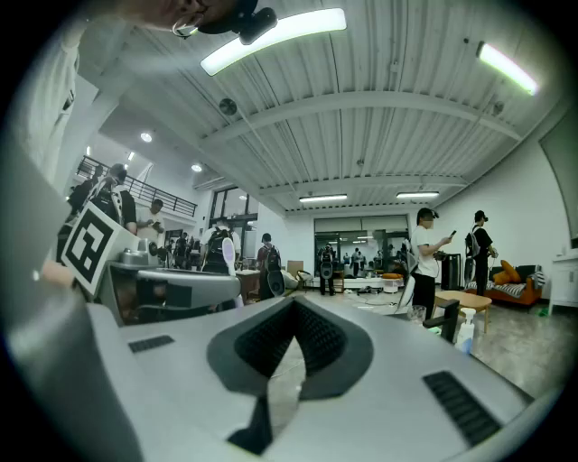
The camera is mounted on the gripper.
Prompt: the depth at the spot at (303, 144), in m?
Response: 2.0 m

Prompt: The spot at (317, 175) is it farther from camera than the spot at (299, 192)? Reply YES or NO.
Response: NO

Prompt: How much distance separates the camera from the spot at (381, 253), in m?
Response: 4.2 m

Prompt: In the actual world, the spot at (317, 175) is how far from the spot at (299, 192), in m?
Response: 1.0 m

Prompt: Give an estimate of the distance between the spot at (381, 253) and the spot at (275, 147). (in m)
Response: 4.5 m

